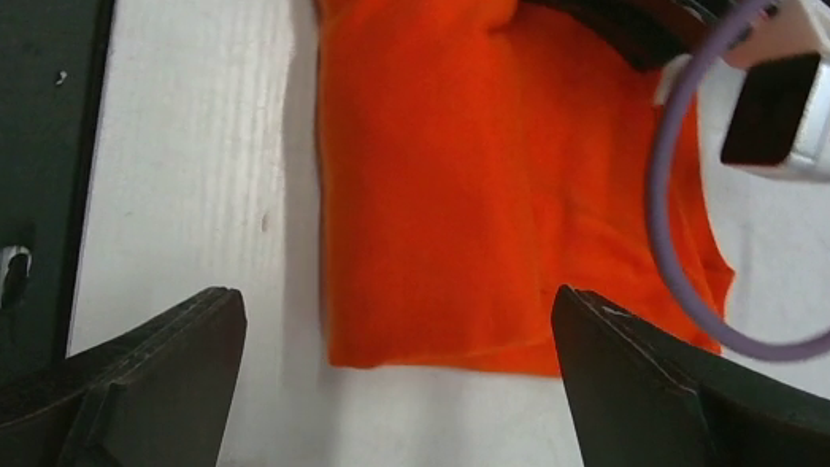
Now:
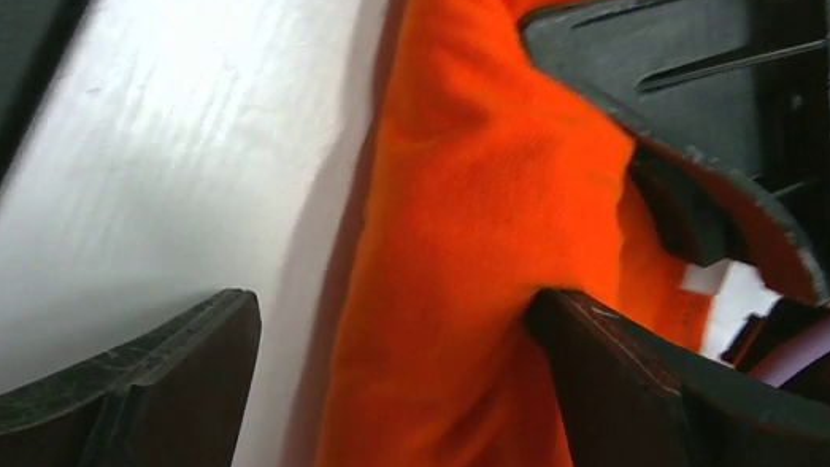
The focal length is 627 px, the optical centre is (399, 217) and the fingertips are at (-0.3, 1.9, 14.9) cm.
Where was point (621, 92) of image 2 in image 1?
out of view
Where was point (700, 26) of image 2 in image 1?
out of view
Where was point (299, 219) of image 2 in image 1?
[285, 121]
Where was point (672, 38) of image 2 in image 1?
out of view
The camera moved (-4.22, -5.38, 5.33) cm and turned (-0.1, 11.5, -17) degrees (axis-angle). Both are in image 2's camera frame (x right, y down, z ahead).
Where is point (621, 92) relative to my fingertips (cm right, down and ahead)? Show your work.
Same point in image 1: out of view, so can't triangulate
Depth by eye ≈ 15.6 cm
Right of the camera = (x - centre x) × depth / focal length = (621 - 399) × 15.6 / 627 = 5.5 cm
Down from the camera = (y - centre y) × depth / focal length = (92 - 217) × 15.6 / 627 = -3.1 cm
Offset = (right, down, depth) - fingertips = (5.5, -3.1, 15.6) - (-0.3, 1.9, 14.9) = (5.8, -5.0, 0.7) cm
Between the fingers? no
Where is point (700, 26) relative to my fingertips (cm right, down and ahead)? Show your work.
Same point in image 1: out of view, so can't triangulate
Depth by eye ≈ 15.6 cm
Right of the camera = (x - centre x) × depth / focal length = (700 - 399) × 15.6 / 627 = 7.5 cm
Down from the camera = (y - centre y) × depth / focal length = (26 - 217) × 15.6 / 627 = -4.8 cm
Offset = (right, down, depth) - fingertips = (7.5, -4.8, 15.6) - (-0.3, 1.9, 14.9) = (7.8, -6.7, 0.7) cm
Between the fingers? no
